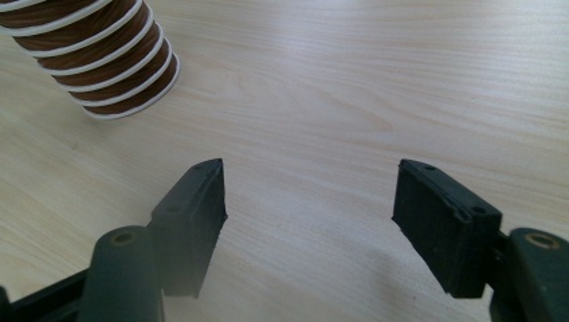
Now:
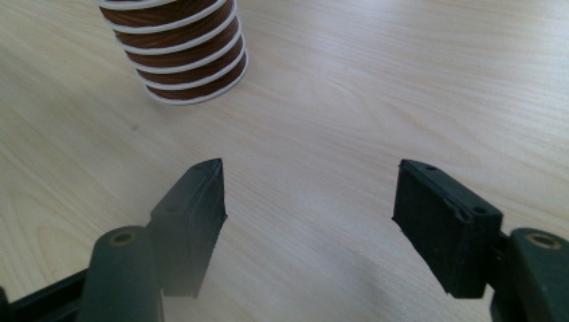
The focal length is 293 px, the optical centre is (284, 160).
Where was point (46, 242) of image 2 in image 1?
out of view
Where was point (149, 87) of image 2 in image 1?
[84, 107]
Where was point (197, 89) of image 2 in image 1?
[128, 101]
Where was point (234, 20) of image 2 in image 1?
[152, 28]
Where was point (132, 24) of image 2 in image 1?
[44, 48]
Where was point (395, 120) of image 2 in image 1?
[314, 99]
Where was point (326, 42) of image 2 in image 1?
[253, 36]
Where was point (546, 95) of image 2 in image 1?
[451, 55]
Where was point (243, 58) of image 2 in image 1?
[172, 63]
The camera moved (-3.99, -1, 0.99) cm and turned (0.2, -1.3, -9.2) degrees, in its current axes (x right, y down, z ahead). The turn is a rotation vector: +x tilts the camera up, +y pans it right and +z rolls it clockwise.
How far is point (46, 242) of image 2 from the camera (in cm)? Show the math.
In image 1: out of view, so can't triangulate
Estimated depth ≈ 16.1 cm
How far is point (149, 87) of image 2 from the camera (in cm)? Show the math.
In image 1: (84, 107)
Lens distortion: small
With the camera's turn undone = (84, 107) rotated by (-0.2, 1.3, 9.2) degrees = (104, 79)
Shift in x = 104 - 149 = -45 px
Pixels from centre = 104 - 284 = -180 px
Depth = (focal length × move right - pixels from centre × move ahead) / shift = (293 × (-3.99) - (-180) × 0.99) / (-45) = (-1169.07 - (-178.2)) / (-45) = -990.87 / (-45) = 22.0 cm
